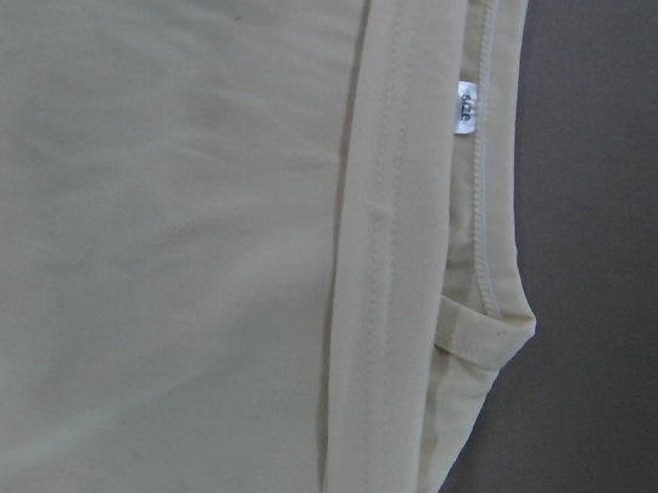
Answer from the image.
1. What depth would a depth sensor at the camera report for the surface at 592,419?
Roughly 215 mm
2. distance camera the surface at 205,4
Roughly 212 mm
3. Say how far the surface at 205,4 is from the surface at 397,116.
Roughly 84 mm
4. is the camera less than 420 mm away from the surface at 156,335
Yep
5. Camera-to-surface at 261,353 range?
Roughly 206 mm
